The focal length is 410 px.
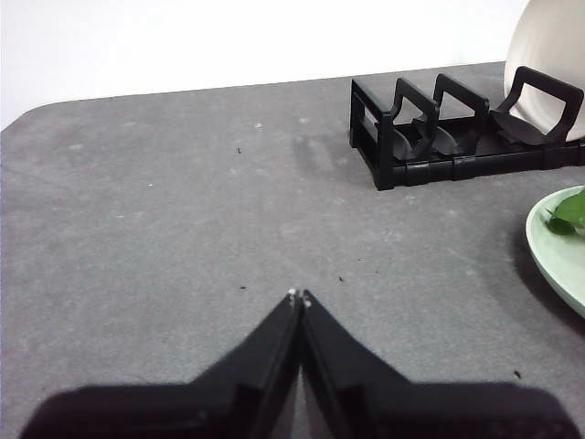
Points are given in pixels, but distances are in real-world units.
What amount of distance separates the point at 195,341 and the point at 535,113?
0.450m

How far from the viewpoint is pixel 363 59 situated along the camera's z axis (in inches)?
29.81

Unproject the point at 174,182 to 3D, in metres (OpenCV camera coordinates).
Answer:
(-0.134, -0.041, 0.446)

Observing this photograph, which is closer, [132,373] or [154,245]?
[132,373]

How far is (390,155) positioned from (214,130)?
27.0 cm

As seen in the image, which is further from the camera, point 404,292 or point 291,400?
point 404,292

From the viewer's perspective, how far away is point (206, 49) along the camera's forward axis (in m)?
0.698

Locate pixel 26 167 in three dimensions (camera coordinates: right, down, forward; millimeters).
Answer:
(-323, -62, 494)

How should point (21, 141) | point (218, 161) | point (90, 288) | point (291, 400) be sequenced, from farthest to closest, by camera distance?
point (21, 141)
point (218, 161)
point (90, 288)
point (291, 400)

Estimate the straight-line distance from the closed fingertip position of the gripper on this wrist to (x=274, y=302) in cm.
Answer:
16.3

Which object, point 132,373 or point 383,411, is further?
point 132,373

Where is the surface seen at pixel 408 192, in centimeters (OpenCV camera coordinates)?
(10.7, -2.7, 40.8)

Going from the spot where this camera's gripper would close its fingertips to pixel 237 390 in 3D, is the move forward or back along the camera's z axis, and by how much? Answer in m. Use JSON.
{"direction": "back", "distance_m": 0.076}

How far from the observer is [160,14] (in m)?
0.659

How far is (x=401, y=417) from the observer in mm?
52

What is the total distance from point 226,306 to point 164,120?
0.402 m

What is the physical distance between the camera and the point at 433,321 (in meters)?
0.272

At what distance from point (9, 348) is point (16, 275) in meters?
0.081

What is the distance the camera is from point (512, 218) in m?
0.363

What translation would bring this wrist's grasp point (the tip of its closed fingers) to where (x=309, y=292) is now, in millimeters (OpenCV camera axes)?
(7, 25, 167)

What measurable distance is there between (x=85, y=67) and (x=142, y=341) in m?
0.581

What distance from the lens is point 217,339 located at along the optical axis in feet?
0.875

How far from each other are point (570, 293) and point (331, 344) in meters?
0.219

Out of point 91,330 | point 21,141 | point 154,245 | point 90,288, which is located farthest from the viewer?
point 21,141

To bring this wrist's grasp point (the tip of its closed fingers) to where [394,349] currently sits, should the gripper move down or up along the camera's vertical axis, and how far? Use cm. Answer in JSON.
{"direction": "down", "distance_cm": 5.3}

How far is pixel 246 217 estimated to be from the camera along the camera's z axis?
38.3cm

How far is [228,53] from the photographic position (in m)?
0.707
